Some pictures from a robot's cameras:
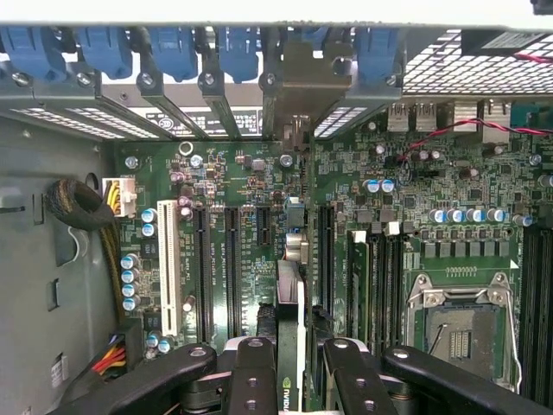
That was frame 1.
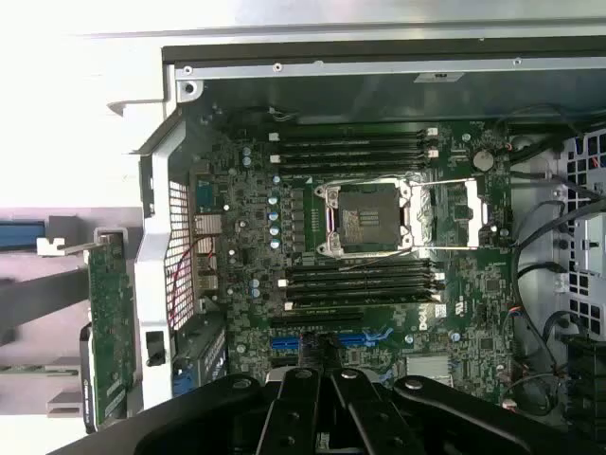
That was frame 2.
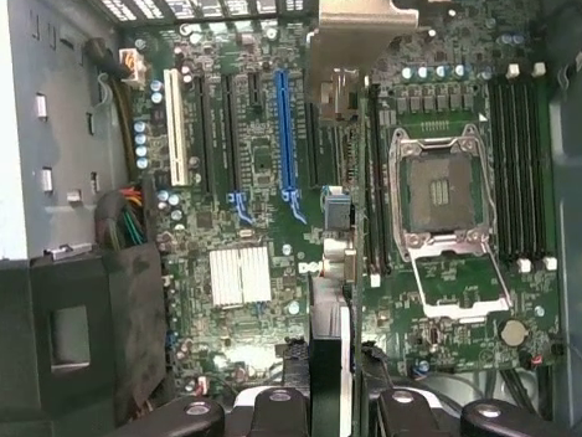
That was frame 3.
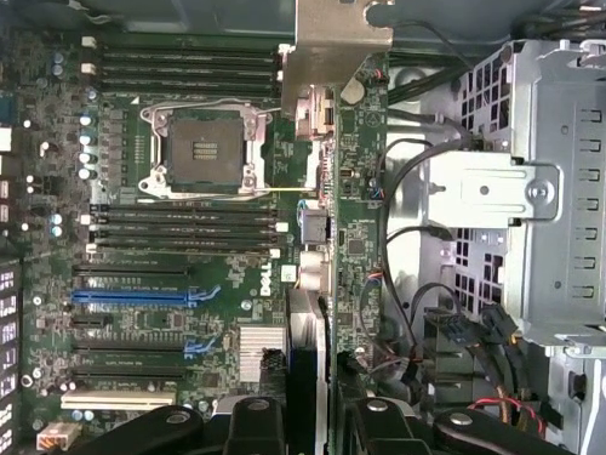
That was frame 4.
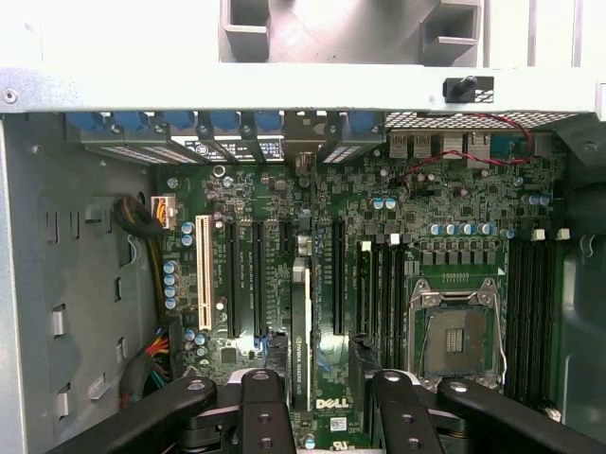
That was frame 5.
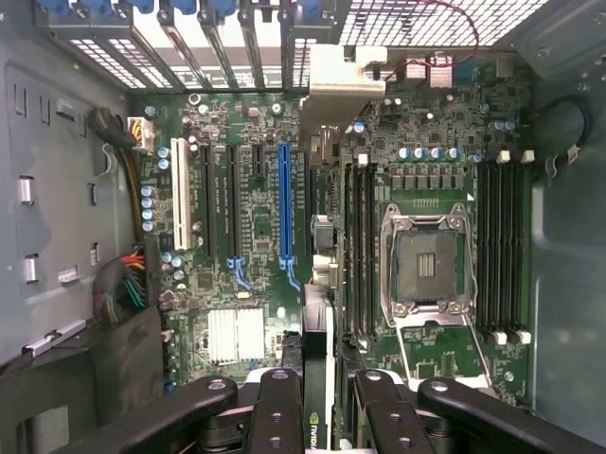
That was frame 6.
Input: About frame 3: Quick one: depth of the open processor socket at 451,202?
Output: 37.3 cm.
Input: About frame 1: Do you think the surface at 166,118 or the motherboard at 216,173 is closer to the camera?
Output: The surface at 166,118.
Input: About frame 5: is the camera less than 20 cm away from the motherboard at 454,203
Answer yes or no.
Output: No.
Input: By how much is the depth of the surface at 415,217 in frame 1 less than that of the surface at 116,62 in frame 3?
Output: 9.1 cm.
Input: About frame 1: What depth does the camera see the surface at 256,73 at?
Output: 10.7 cm.
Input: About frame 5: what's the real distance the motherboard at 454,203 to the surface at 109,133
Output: 24.4 cm.
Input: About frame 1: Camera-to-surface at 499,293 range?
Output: 23.3 cm.
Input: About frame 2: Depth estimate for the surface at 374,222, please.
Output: 36.0 cm.
